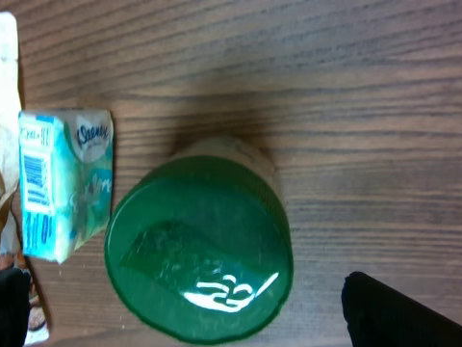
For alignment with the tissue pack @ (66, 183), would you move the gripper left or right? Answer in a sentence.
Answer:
To reach the tissue pack @ (66, 183), the hand has to go left.
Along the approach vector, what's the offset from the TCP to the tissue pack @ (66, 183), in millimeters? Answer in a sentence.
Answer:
Along where the gripper points, the separation between its tips and the tissue pack @ (66, 183) is 60 millimeters.
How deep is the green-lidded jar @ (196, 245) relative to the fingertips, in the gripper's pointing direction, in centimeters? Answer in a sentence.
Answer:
The remaining forward travel before the fingers are even with the green-lidded jar @ (196, 245) is 1.2 centimeters.
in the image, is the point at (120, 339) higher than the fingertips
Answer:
No.
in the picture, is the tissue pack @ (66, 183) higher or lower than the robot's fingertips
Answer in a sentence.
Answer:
In the picture, the tissue pack @ (66, 183) appears higher than the robot's fingertips.
